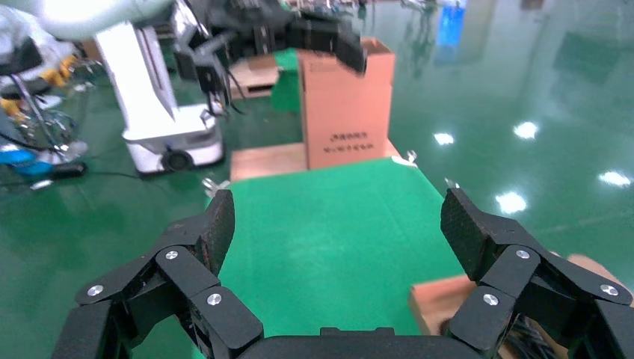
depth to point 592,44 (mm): 3410
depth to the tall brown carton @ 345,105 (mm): 1387
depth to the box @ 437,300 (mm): 601
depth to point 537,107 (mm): 2419
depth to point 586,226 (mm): 1481
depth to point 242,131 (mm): 2402
